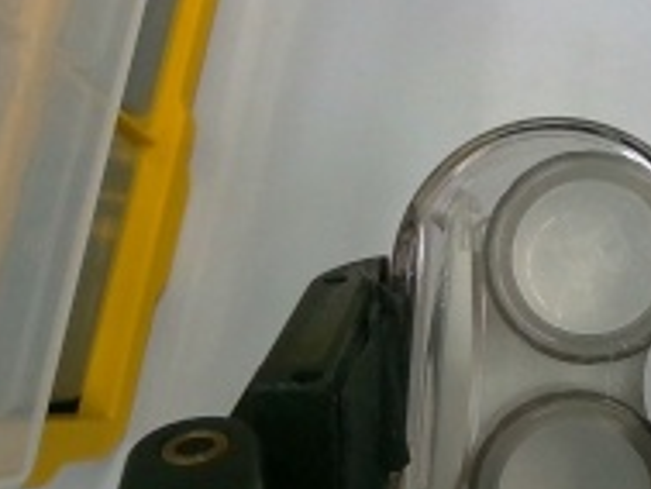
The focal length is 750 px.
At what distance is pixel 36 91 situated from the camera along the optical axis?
0.268m

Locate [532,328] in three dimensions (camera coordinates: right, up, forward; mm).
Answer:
(23, -9, 79)

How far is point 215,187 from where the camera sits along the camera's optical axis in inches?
14.54

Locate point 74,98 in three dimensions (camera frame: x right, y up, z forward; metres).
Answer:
(-0.084, 0.050, 0.284)

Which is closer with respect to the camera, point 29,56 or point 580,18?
point 29,56

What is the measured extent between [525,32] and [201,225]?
179 mm

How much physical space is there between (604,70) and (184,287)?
22.3 centimetres

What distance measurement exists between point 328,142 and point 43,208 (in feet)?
0.445

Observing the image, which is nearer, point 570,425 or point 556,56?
point 570,425

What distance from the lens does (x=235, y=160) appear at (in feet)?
1.216

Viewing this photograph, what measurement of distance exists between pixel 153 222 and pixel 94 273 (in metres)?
0.033

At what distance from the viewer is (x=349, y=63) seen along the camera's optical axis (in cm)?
37.1

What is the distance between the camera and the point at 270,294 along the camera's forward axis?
354 millimetres

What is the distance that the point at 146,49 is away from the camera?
0.342m

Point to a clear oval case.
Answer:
(549, 377)

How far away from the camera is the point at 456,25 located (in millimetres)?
365

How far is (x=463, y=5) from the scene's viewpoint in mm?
367

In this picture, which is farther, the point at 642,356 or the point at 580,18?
the point at 580,18
